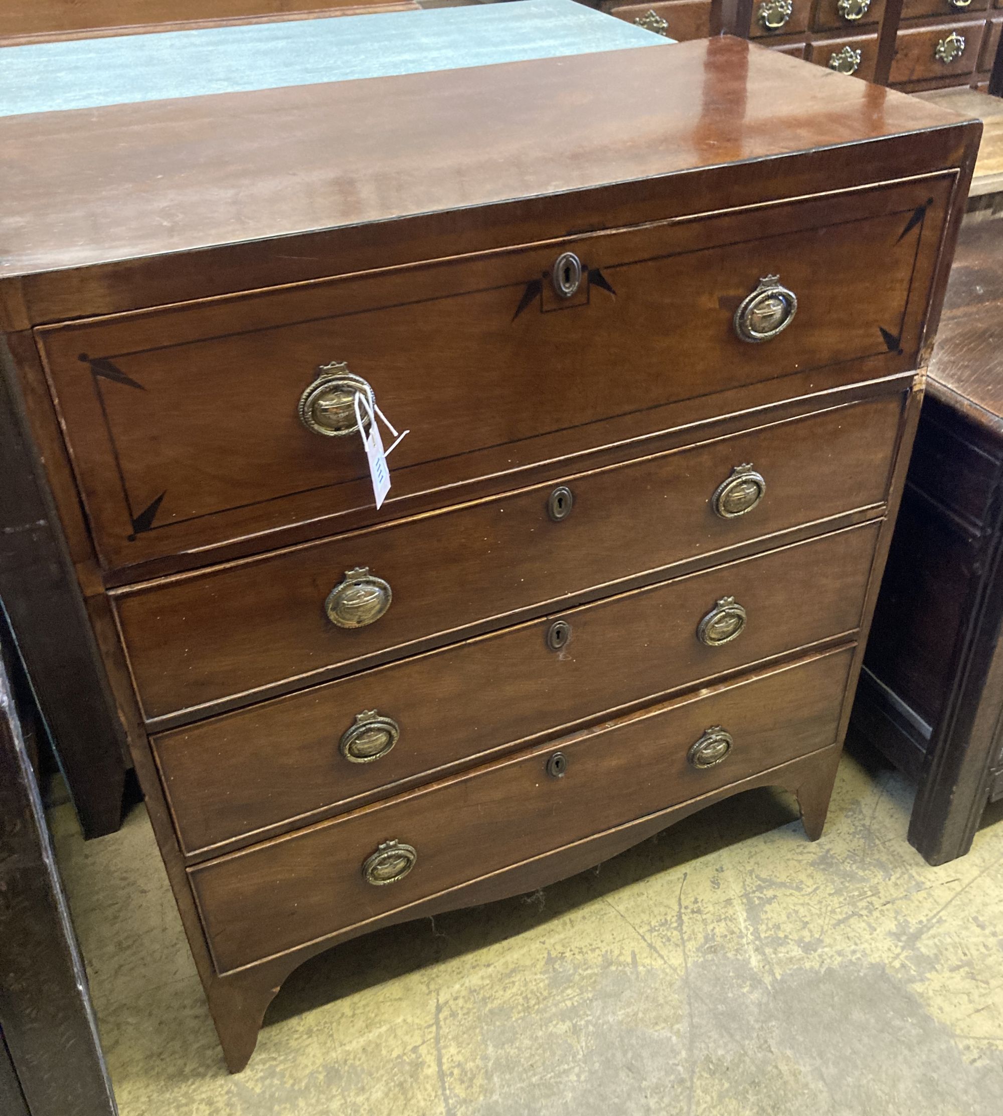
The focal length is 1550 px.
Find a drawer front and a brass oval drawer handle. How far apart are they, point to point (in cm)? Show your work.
Drawer front: pixel (467, 365), depth ≈ 145.3 cm
Brass oval drawer handle: pixel (334, 402), depth ≈ 140.8 cm
Difference across the image ≈ 12.6 cm
Depth difference = 145.3 - 140.8 = 4.5 cm
Distance = √(difference across the image² + depth difference²) = √(12.6² + 4.5²) = 13.4 cm
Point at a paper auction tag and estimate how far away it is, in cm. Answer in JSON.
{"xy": [375, 446], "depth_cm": 142.7}
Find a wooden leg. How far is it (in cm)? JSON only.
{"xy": [242, 1010], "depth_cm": 181.2}
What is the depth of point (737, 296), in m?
1.54
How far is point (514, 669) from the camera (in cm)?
170.3
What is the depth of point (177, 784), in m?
1.57
